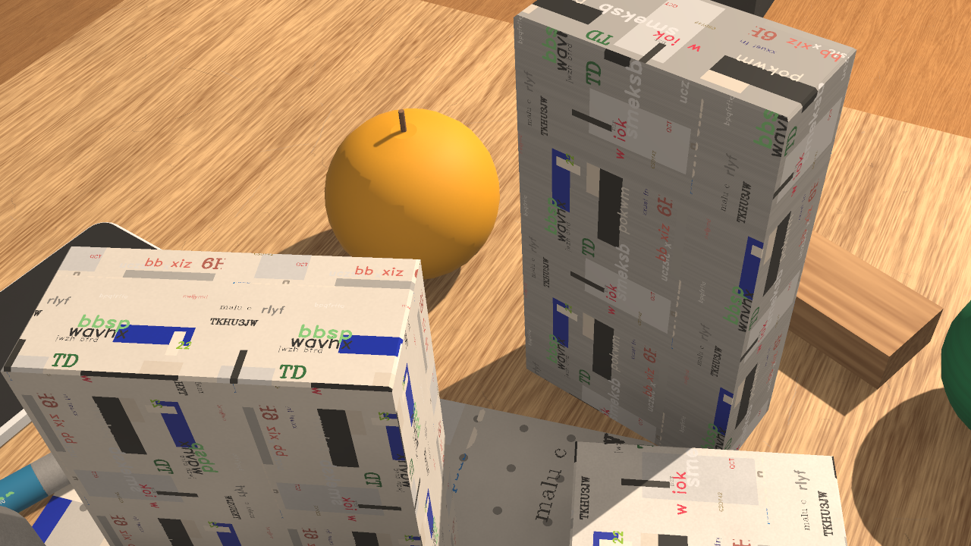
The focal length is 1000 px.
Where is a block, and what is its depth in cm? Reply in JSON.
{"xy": [859, 313], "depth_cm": 40.6}
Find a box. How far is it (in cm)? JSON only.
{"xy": [668, 204], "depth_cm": 30.6}
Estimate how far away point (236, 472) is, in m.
0.24
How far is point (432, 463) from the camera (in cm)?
27.0
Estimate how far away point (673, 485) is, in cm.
33.4
